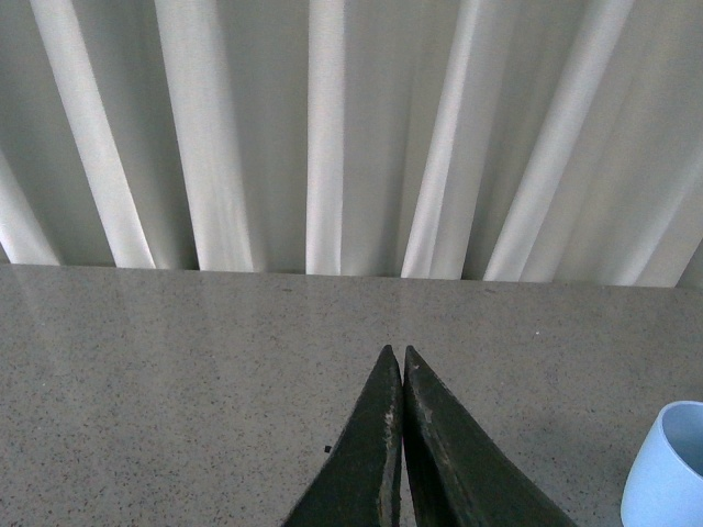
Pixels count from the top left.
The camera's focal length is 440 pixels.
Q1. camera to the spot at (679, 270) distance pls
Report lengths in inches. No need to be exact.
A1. Approximately 25 inches.

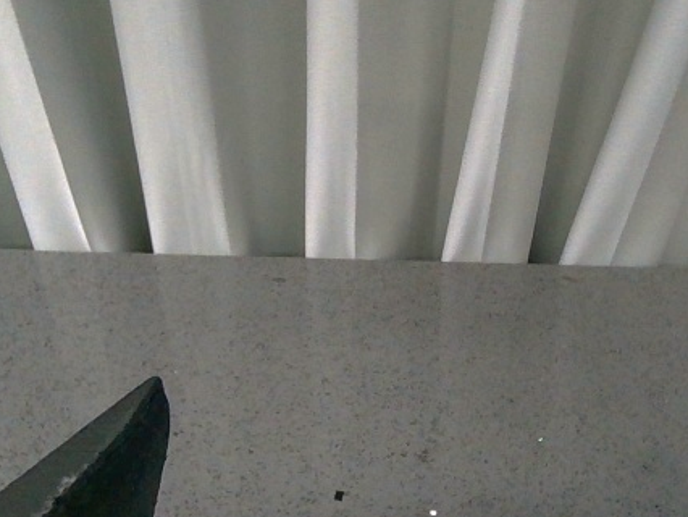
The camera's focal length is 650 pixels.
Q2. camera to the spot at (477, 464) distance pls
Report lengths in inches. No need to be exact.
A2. Approximately 17 inches.

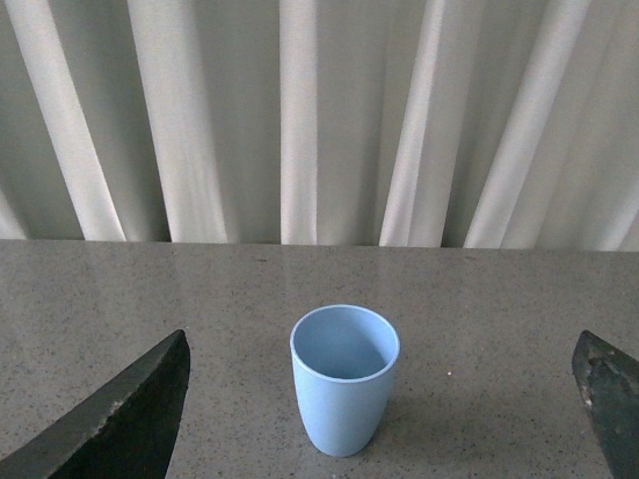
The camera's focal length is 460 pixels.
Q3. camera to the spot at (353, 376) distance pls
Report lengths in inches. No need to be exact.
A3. Approximately 16 inches.

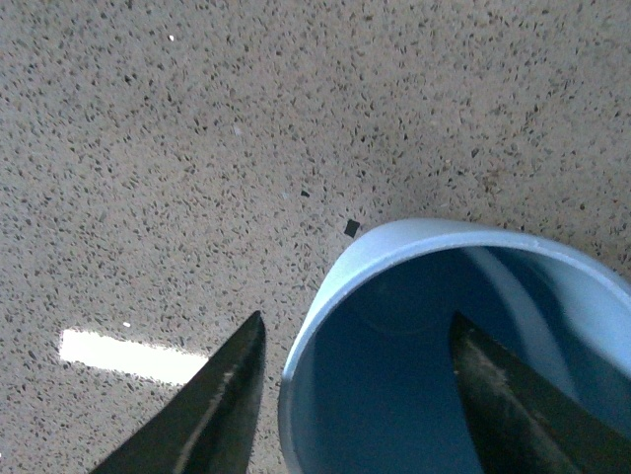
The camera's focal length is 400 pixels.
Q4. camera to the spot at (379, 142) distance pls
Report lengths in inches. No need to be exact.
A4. Approximately 7 inches.

